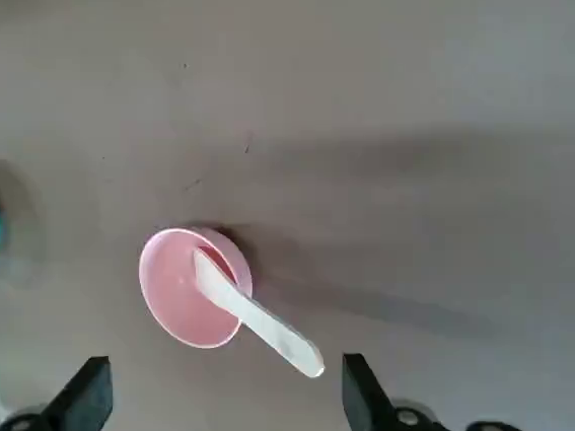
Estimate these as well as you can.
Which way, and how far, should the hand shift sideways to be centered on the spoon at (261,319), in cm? Roughly 1.5 centimeters to the right.
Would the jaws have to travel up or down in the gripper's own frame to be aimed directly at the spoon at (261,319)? The gripper should go down.
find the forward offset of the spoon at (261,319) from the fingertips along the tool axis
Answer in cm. I'd say 14.7 centimeters.
